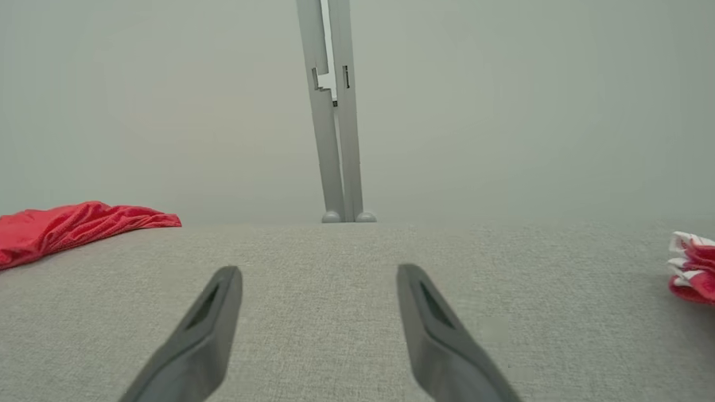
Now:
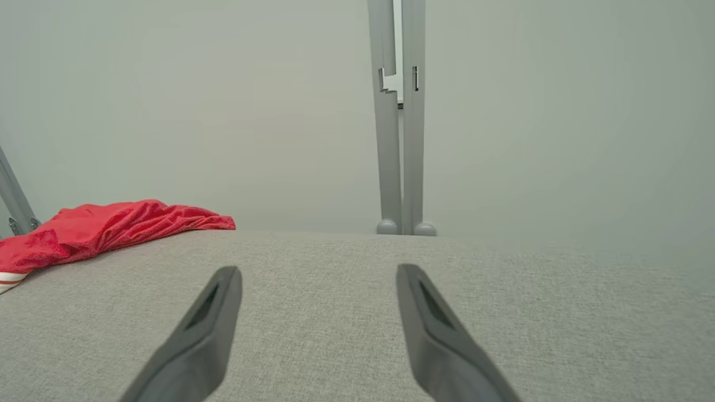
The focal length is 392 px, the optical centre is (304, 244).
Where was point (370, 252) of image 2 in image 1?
[303, 239]
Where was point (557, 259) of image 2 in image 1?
[463, 235]
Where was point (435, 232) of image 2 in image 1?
[375, 219]
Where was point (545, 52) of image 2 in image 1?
[459, 51]
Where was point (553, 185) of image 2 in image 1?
[475, 172]
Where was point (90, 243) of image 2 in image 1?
[32, 247]
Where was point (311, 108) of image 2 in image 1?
[250, 107]
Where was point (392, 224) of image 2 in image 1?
[336, 215]
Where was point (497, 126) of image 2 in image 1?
[422, 120]
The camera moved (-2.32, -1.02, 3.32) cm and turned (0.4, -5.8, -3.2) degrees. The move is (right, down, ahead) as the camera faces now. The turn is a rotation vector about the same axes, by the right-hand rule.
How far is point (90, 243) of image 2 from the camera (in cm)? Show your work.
Match in image 1: (32, 247)
Lens distortion: small
Corrected for the turn = (32, 247) rotated by (-0.4, 5.8, 3.2) degrees = (87, 236)
Shift in y = 236 - 243 = -7 px, too small to triangulate
Estimated depth ≈ 45.4 cm
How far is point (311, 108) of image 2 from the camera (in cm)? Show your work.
Match in image 1: (250, 107)
Lens distortion: small
Corrected for the turn = (250, 107) rotated by (-0.4, 5.8, 3.2) degrees = (298, 109)
Shift in x = 298 - 311 = -13 px
Pixels from centre = 298 - 304 = -6 px
Depth = (focal length * move right - pixels from centre * move ahead) / shift = (392 * (-2.32) - (-6) * 3.32) / (-13) = (-909.44 - (-19.92)) / (-13) = -889.52 / (-13) = 68.4 cm
